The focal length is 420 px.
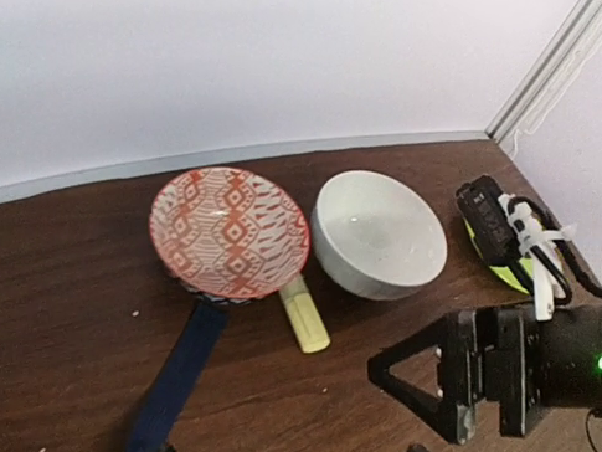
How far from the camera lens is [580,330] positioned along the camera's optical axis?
0.567ft

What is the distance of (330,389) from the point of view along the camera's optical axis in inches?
11.96

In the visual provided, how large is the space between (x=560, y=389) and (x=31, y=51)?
40.5 centimetres

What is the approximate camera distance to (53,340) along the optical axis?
0.25m

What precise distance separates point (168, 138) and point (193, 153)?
34 mm

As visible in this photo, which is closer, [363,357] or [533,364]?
[533,364]

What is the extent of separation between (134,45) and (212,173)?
126mm

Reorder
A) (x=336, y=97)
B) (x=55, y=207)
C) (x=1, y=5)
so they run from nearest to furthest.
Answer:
(x=1, y=5), (x=55, y=207), (x=336, y=97)

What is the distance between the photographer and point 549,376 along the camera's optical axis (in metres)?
0.18

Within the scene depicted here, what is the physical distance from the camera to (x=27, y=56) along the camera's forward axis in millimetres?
253

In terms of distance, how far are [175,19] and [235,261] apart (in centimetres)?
20.5

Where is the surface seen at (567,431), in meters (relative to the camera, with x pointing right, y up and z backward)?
(0.287, -0.212, -0.344)

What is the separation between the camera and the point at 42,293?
271mm

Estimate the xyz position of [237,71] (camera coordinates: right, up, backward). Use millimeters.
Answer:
(-58, 146, -372)

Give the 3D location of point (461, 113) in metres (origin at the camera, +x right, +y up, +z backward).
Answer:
(0.255, 0.181, -0.619)

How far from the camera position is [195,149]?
42.6 centimetres

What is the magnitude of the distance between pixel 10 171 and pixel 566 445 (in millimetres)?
614

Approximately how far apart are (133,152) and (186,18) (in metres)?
0.15

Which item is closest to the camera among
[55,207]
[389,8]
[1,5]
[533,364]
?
[533,364]

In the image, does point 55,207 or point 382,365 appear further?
point 55,207

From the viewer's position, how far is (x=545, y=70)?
583 millimetres

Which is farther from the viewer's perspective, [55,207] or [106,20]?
[55,207]

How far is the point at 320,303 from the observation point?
34.9 centimetres
